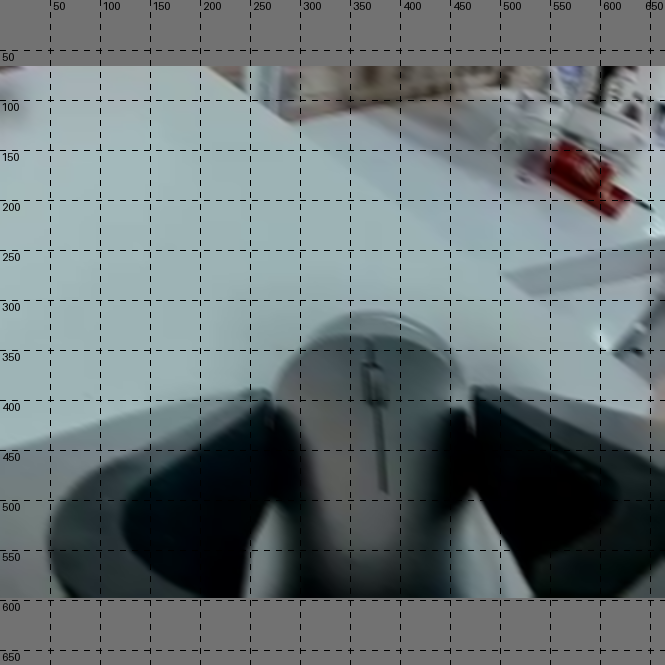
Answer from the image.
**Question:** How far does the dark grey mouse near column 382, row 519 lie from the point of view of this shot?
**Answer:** It's roughly 3.5 in from the lens.

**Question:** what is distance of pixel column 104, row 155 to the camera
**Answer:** Pixel column 104, row 155 sits about 8.1 in away.

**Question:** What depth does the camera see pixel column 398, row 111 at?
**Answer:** 25.7 in.

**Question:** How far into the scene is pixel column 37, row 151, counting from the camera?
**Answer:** 8.0 in from the camera.

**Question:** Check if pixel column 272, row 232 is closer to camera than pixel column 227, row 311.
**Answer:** nope

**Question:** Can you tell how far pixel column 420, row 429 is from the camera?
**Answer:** About 4.0 in.

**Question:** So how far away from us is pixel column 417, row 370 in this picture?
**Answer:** 4.3 in.

